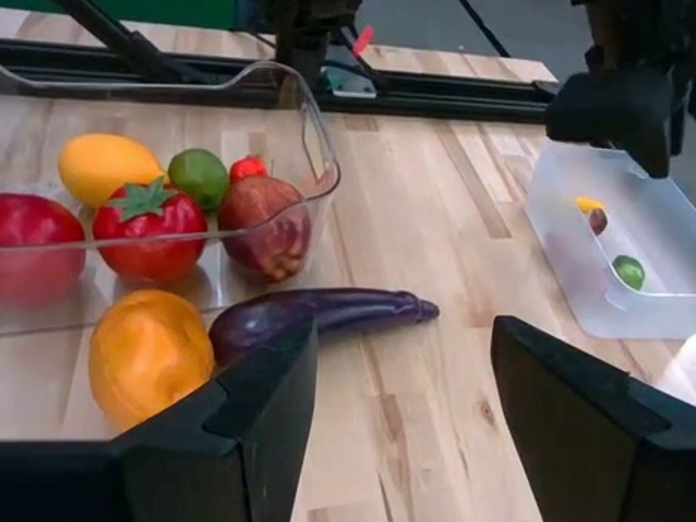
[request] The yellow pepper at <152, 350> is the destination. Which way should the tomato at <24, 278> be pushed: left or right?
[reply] right
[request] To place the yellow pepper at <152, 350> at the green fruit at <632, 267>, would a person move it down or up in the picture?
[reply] up
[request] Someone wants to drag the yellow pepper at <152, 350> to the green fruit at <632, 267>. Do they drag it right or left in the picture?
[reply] right
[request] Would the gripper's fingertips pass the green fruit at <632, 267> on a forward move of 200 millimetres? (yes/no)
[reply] No
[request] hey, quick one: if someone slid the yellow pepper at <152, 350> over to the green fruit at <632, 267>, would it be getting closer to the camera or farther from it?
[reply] farther
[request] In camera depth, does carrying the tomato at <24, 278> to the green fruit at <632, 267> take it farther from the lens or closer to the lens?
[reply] farther
